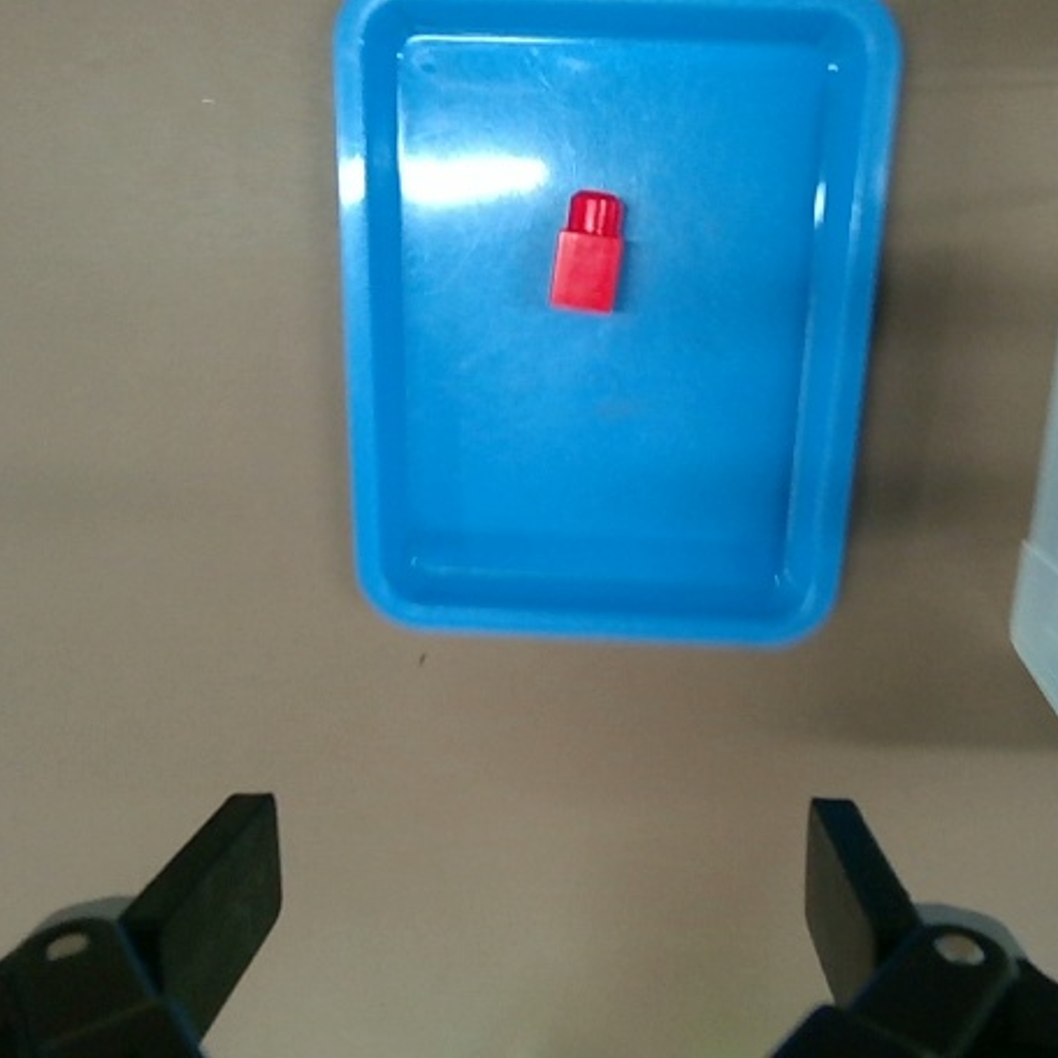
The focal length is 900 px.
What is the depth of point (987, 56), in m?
0.436
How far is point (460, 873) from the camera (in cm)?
58.7
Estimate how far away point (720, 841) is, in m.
0.573
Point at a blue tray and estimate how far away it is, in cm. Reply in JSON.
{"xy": [629, 472], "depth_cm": 50.5}
